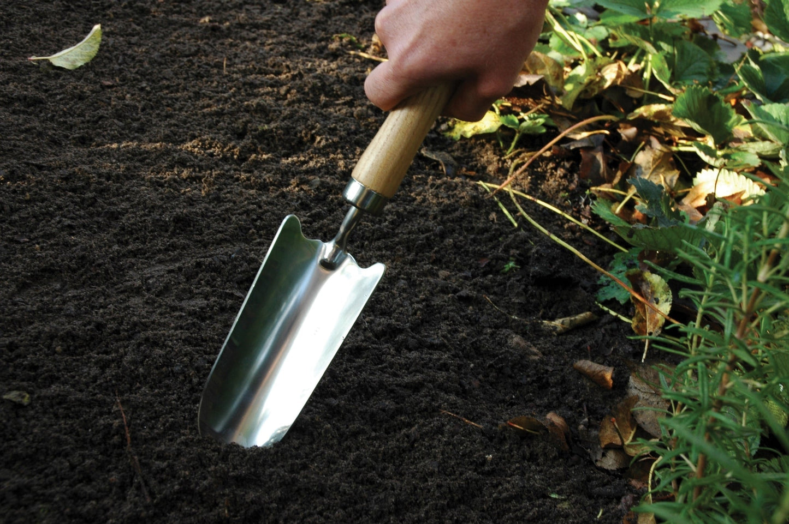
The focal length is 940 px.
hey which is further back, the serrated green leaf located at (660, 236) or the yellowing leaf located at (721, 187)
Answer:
the yellowing leaf
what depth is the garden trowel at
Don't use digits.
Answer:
fifty-nine centimetres
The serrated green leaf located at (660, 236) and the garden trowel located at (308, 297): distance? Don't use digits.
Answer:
twenty-four centimetres
